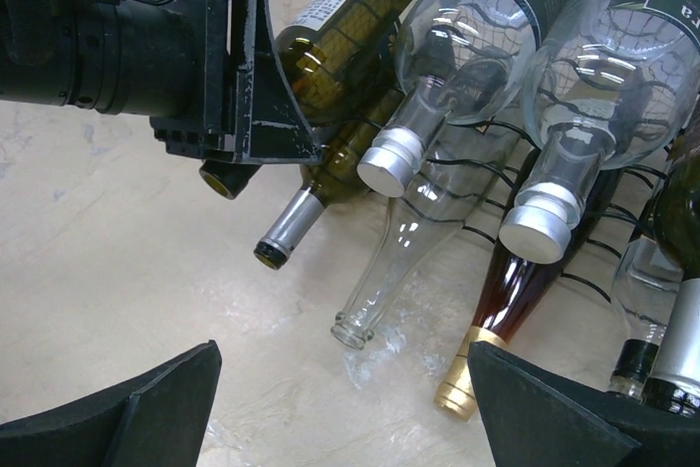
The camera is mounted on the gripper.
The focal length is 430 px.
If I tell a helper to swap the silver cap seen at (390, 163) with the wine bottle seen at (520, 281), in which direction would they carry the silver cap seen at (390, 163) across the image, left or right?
Right.
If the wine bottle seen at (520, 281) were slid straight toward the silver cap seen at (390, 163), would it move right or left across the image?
Left.
